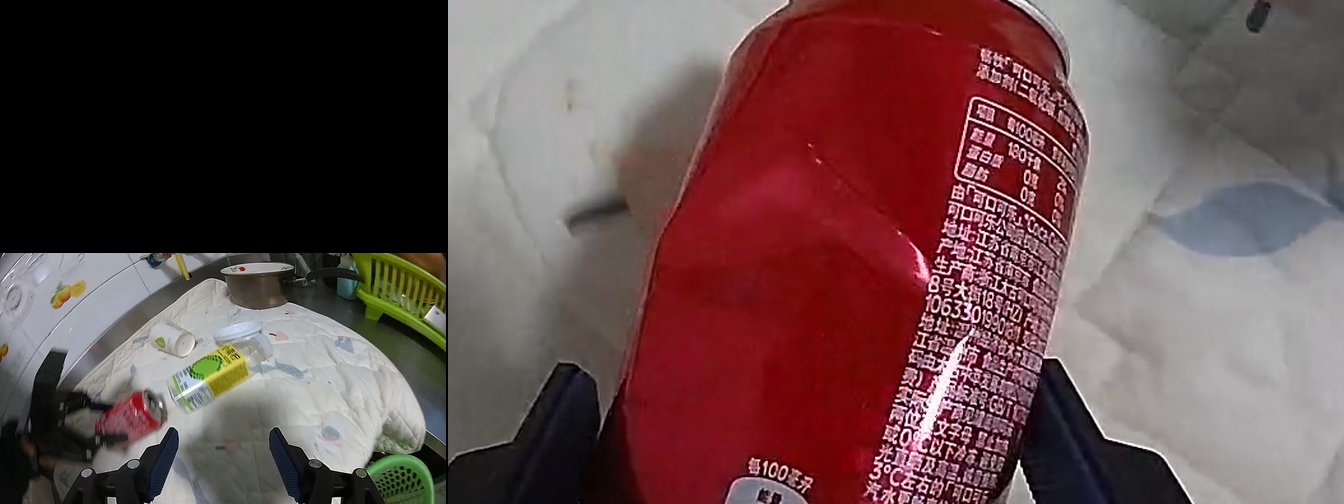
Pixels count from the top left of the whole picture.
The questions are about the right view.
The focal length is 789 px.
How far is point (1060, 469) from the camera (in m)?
0.096
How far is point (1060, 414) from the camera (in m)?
0.101
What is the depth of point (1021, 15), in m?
0.118
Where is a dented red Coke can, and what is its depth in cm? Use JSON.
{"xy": [864, 319], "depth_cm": 9.6}
